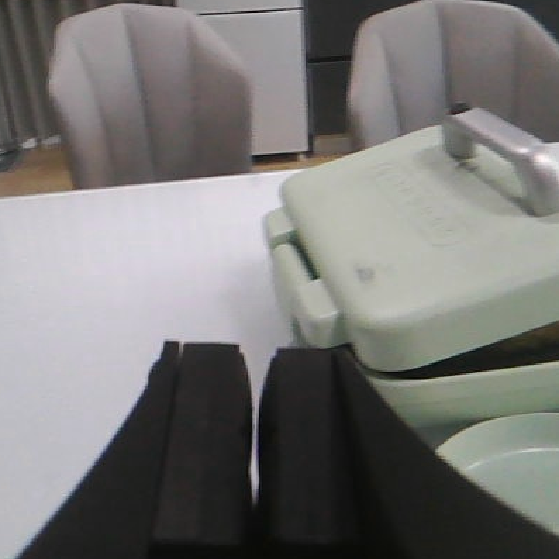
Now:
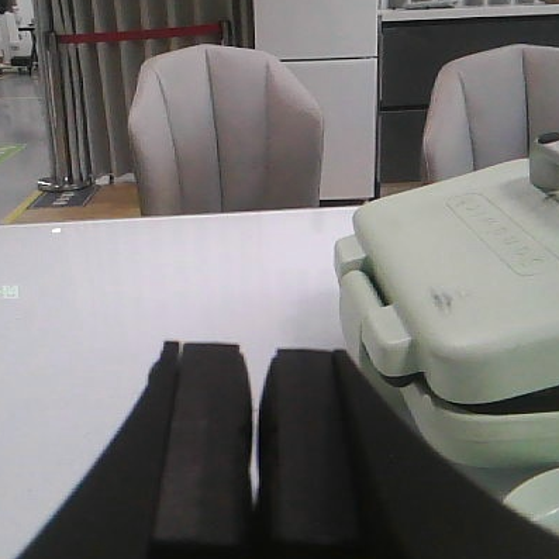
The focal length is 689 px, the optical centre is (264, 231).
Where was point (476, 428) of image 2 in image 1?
[401, 393]
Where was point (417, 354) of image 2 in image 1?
[344, 326]
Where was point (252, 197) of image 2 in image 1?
[183, 160]
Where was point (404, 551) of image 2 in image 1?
on the gripper
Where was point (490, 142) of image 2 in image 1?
[413, 97]
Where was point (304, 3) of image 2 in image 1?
out of view
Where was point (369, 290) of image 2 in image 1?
[299, 264]
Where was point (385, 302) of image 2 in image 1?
[314, 275]
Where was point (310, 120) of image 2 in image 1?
[236, 78]
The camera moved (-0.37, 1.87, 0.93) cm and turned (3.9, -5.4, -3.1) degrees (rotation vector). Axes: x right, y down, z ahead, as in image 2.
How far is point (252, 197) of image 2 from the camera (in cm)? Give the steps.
Same point in image 1: (183, 160)
Lens distortion: small
Corrected for the turn = (183, 160) rotated by (-3.9, 5.4, 3.1) degrees = (251, 205)
Shift in y = 205 - 197 = 8 px, too small to triangulate
Estimated depth ≈ 180.4 cm
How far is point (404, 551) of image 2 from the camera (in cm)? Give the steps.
Same point in image 1: it moves with the camera, so can't triangulate
Estimated depth ≈ 6.3 cm
